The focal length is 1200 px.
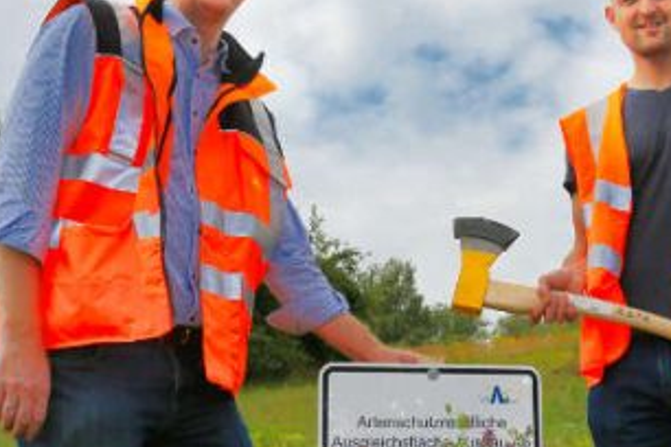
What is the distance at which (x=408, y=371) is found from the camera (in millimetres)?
3249

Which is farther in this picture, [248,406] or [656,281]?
[248,406]

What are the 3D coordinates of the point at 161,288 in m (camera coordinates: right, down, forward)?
(-0.41, 0.16, 2.93)

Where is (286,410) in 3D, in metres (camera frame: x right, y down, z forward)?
(-0.79, 3.02, 19.42)

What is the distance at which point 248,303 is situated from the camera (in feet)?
10.3

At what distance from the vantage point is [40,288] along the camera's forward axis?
2905 mm

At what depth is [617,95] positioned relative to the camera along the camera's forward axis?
11.7 ft

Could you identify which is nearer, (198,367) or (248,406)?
(198,367)

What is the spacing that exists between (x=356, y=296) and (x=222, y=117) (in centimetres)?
3437

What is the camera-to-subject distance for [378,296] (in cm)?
4102

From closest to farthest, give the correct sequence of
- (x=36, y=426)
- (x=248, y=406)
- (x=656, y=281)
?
(x=36, y=426)
(x=656, y=281)
(x=248, y=406)

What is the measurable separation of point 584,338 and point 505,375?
0.26m

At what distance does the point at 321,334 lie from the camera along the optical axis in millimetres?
3807

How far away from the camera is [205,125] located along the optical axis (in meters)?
3.30

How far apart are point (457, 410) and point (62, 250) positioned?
1.10m

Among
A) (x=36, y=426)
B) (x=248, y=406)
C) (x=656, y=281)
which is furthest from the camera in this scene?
(x=248, y=406)

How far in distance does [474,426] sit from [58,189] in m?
1.24

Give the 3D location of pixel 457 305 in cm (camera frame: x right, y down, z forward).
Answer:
(37, 25, 363)

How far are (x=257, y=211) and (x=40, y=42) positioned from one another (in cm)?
72

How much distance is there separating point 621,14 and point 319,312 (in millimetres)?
1274

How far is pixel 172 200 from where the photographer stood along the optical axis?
3085 millimetres

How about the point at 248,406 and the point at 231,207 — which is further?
the point at 248,406

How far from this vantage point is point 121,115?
305 cm
